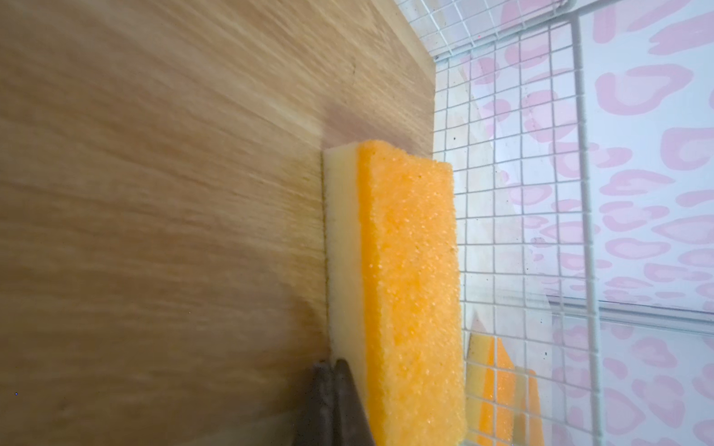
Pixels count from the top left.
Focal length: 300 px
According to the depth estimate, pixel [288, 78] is 3.5 in from the camera.
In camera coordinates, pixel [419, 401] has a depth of 4.3 in.
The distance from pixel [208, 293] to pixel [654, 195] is 20.9 in.
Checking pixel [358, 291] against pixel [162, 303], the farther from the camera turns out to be pixel [358, 291].
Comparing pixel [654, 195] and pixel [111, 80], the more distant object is pixel [654, 195].
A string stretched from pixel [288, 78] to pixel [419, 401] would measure 4.3 in.
